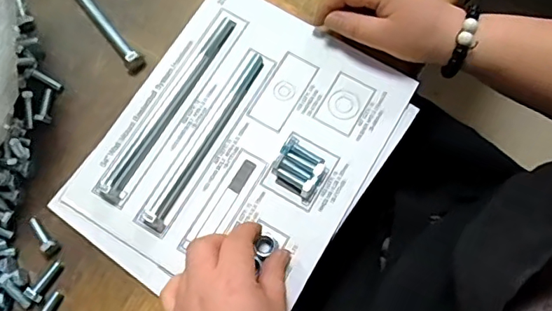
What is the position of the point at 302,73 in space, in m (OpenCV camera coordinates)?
(0.022, -0.066, 0.410)

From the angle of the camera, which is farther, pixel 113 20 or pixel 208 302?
pixel 113 20

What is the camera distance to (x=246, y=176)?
1.272 ft

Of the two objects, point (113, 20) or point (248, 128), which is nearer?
point (248, 128)

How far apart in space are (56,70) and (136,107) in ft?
0.27

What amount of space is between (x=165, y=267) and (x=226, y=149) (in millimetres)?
99

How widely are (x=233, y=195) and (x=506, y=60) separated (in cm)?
22.3

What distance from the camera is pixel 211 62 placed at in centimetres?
41.5

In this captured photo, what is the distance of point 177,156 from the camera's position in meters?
0.39

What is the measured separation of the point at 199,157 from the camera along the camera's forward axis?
394mm

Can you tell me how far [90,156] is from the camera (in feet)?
1.31

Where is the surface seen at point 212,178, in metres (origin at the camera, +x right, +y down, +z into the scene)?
(-0.048, 0.018, 0.387)

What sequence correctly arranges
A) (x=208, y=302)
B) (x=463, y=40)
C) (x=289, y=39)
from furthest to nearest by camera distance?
(x=289, y=39), (x=463, y=40), (x=208, y=302)

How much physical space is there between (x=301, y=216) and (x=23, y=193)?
0.21 meters

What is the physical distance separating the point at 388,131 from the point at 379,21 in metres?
0.08

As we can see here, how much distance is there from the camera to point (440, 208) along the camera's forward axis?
44.4cm

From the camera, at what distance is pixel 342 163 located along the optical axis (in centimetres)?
38.6

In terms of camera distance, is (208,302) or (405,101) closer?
(208,302)

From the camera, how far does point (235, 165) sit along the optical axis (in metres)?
0.39

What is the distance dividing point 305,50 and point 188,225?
169 millimetres

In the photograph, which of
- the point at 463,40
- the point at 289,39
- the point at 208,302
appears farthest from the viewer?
the point at 289,39

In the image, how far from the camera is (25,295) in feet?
1.21

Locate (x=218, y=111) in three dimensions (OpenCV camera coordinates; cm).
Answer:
(-4.6, -3.5, 40.3)
